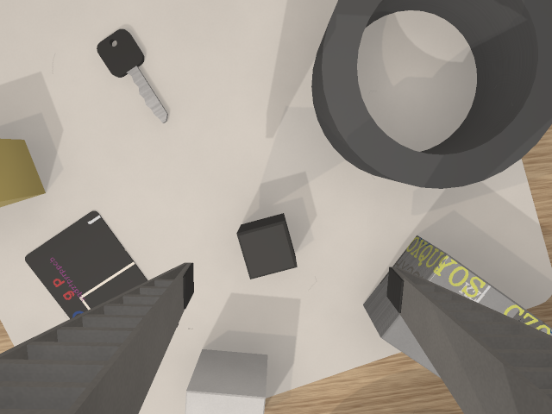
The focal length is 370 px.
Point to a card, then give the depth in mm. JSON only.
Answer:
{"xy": [84, 266], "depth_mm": 218}

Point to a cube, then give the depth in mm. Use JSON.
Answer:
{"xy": [266, 246], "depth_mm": 190}

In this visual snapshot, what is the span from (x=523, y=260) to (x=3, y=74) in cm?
31.6

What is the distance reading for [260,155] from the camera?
0.209 m

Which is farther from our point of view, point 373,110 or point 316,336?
point 316,336

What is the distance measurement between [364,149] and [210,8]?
0.116 meters

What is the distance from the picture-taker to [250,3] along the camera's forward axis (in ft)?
0.644

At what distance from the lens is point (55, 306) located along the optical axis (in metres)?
0.223

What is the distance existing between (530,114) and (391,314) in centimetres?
11.1

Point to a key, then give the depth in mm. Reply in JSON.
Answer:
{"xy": [129, 64], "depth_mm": 198}

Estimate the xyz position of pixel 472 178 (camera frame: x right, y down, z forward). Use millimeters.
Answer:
(87, -12, 162)

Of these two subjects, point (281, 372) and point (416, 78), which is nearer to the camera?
point (416, 78)

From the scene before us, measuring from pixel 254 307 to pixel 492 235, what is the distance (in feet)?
0.483

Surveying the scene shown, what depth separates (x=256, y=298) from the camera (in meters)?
0.222

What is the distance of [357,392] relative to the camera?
23.2 cm

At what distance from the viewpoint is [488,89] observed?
19.0 cm

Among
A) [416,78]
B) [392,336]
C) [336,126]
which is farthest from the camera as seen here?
[416,78]

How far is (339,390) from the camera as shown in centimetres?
23.2

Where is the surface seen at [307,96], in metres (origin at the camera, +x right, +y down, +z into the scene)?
(0.017, -0.061, 0.204)

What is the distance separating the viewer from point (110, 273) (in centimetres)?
21.9
